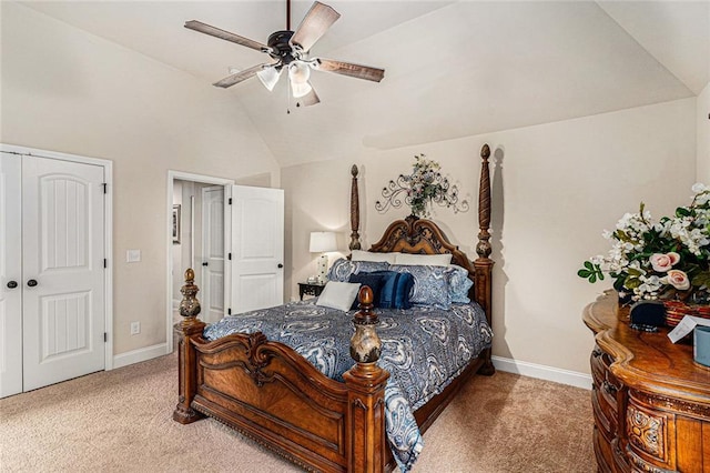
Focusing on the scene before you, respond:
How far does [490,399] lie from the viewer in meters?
3.06

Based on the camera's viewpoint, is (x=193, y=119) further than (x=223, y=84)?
Yes

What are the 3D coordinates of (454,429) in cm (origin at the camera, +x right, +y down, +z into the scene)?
(71, 139, 258)

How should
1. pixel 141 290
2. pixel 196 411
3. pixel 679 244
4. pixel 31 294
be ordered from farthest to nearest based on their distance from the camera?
pixel 141 290
pixel 31 294
pixel 196 411
pixel 679 244

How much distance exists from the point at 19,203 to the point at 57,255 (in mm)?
544

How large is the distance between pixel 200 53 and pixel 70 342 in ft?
10.4

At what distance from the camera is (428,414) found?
2.39 m

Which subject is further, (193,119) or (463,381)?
(193,119)

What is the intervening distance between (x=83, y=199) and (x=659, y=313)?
446 cm

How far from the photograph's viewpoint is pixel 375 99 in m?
3.91

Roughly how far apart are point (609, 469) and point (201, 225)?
5.45 metres

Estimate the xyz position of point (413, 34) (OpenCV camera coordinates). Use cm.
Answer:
(49, -170, 302)

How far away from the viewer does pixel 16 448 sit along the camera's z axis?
7.69 ft

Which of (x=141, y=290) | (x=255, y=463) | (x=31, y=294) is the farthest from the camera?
(x=141, y=290)

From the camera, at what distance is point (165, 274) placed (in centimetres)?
421

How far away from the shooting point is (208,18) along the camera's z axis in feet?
9.96

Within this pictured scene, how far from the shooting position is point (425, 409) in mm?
2342

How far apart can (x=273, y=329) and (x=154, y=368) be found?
217cm

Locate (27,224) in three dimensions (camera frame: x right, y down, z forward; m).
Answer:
(-2.92, -0.10, 3.19)

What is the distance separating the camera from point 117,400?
3.02m

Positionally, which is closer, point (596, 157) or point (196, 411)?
point (196, 411)

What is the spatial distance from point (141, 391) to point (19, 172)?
2197 millimetres

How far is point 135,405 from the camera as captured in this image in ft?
9.58
